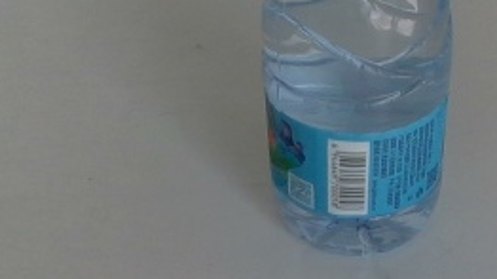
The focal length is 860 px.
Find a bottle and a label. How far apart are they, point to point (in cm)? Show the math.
Bottle: pixel (357, 18), depth ≈ 26.1 cm
Label: pixel (349, 175), depth ≈ 28.9 cm
Difference in the image plane ≈ 5.0 cm
Depth difference = 28.9 - 26.1 = 2.8 cm
Straight-line distance = √(difference in the image plane² + depth difference²) = √(5.0² + 2.8²) = 5.7 cm
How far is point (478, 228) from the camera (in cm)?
33.7
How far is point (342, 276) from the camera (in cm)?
31.6
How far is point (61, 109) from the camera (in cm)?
39.8
